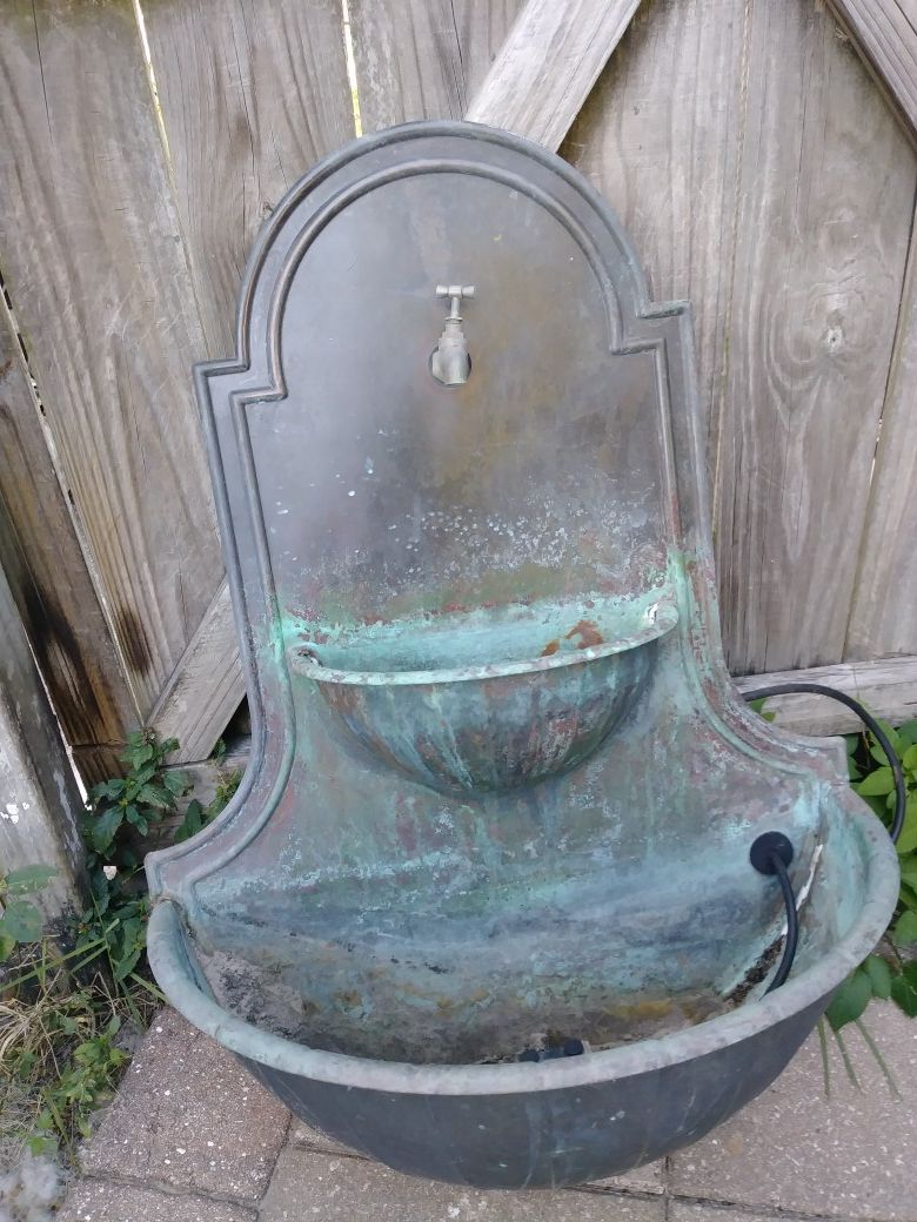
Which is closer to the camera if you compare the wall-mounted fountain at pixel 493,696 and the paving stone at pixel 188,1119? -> The wall-mounted fountain
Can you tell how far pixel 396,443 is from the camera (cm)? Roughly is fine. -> 81 cm
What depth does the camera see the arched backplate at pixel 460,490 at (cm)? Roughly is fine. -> 83 cm
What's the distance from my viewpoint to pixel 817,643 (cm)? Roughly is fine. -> 108 cm
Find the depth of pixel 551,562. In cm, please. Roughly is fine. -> 84 cm
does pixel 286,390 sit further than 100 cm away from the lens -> No
